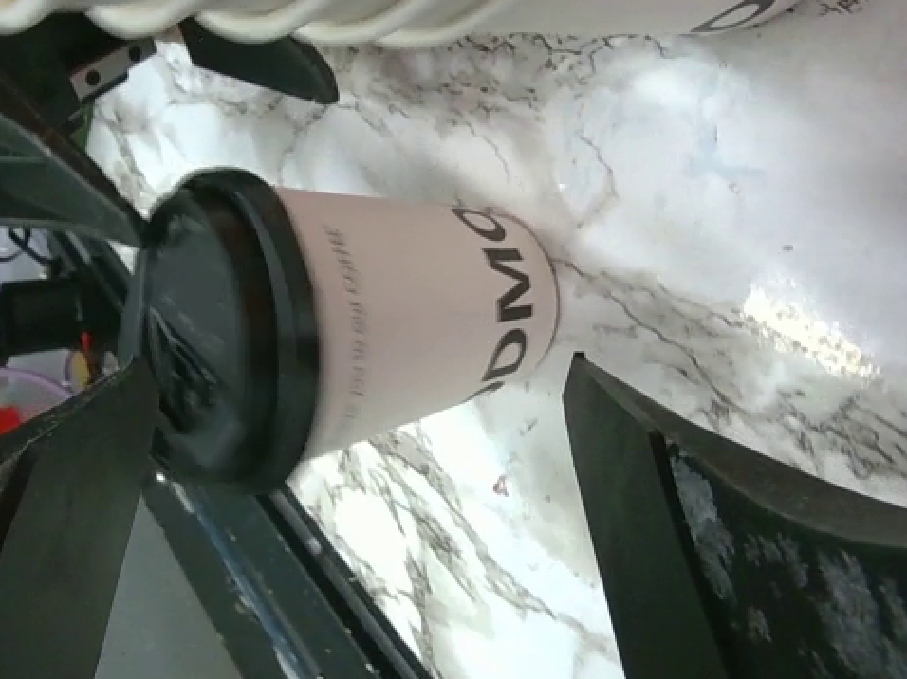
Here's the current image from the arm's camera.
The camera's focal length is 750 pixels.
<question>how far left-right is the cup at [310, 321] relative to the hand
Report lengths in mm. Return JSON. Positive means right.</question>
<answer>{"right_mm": -12}</answer>
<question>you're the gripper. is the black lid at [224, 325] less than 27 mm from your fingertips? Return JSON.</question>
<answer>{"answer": false}</answer>
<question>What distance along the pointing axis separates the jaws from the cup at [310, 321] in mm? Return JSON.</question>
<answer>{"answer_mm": 24}</answer>
